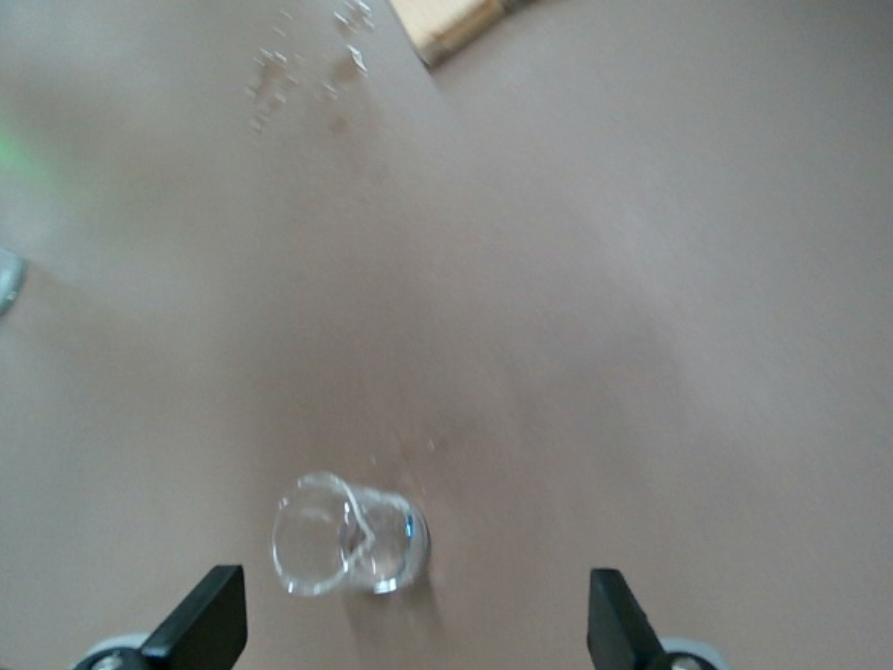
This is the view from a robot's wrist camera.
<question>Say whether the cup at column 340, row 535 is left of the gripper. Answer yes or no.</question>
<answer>Yes.</answer>
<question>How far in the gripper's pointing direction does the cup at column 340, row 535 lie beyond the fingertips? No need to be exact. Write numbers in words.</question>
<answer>Fourteen centimetres.</answer>
